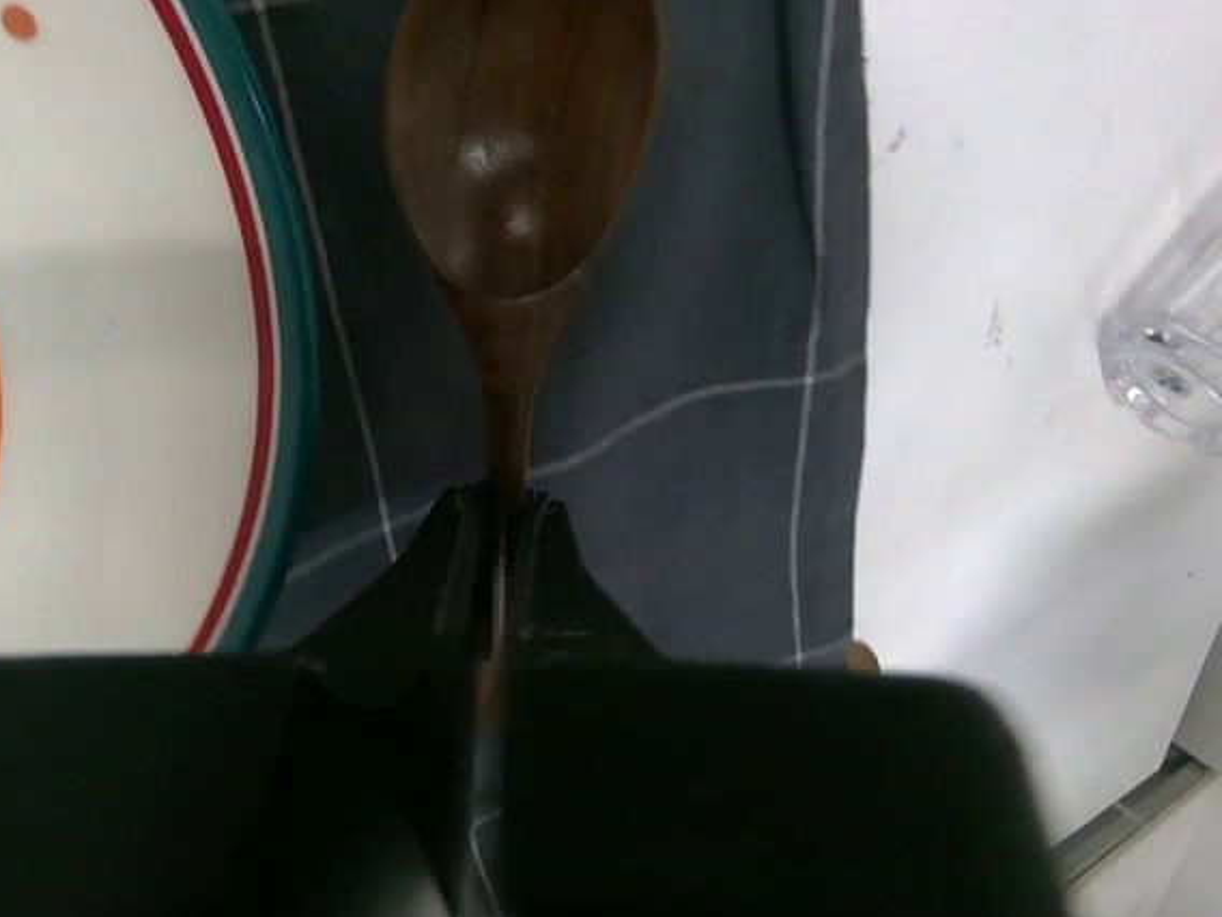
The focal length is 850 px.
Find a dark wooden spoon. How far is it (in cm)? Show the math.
Location: (526, 57)
Edges: (388, 155), (608, 228)
Size in pixels = √((608 - 388)² + (228 - 155)²) = 232 px
Actual size ≈ 3.1 cm
Depth = focal length · actual size / size in pixels = 850 · 3.1 / 232 = 11.4 cm
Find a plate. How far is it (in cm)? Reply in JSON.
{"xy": [82, 384], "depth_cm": 11.2}
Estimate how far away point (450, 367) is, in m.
0.148
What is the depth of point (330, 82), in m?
0.120
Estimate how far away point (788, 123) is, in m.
0.149
